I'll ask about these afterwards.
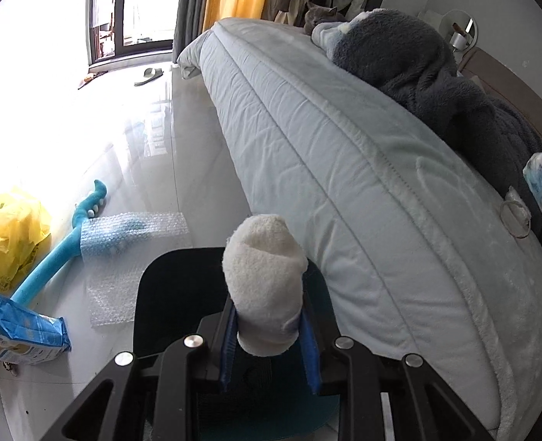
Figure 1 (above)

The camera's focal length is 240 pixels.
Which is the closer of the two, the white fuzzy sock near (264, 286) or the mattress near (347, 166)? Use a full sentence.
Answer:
Between the white fuzzy sock near (264, 286) and the mattress near (347, 166), the lens is nearest to the white fuzzy sock.
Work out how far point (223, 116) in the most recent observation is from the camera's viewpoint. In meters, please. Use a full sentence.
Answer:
The depth at point (223, 116) in the most recent observation is 0.533 m.
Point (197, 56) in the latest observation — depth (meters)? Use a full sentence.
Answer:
From where the picture was taken, point (197, 56) in the latest observation is about 0.845 m away.
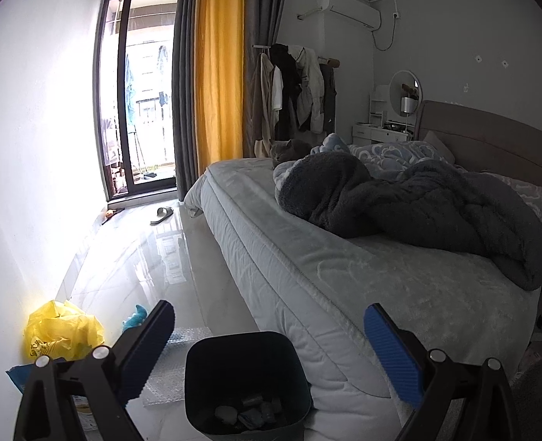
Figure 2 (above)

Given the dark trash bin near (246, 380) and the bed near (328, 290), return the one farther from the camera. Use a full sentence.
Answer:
Of the dark trash bin near (246, 380) and the bed near (328, 290), the camera is farther from the dark trash bin.
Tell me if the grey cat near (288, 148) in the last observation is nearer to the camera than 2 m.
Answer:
Yes
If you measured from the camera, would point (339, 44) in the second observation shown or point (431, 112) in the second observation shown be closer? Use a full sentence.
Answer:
Comparing point (339, 44) in the second observation shown with point (431, 112) in the second observation shown, the nearer to the camera is point (431, 112) in the second observation shown.
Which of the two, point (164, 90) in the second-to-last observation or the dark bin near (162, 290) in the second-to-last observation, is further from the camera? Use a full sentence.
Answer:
Comparing point (164, 90) in the second-to-last observation with the dark bin near (162, 290) in the second-to-last observation, the object at greater depth is point (164, 90) in the second-to-last observation.
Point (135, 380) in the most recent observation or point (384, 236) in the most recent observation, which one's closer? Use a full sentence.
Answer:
Comparing point (384, 236) in the most recent observation with point (135, 380) in the most recent observation, the nearer to the camera is point (135, 380) in the most recent observation.
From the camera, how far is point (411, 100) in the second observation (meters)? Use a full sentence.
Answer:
Point (411, 100) in the second observation has a depth from the camera of 1.868 m.
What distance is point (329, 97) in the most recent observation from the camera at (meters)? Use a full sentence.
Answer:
From the lens, point (329, 97) in the most recent observation is about 1.988 m away.
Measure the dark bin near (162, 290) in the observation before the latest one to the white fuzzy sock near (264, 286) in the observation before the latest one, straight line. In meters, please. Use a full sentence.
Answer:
In the real scene, the dark bin near (162, 290) in the observation before the latest one and the white fuzzy sock near (264, 286) in the observation before the latest one are separated by 0.199 m, point to point.
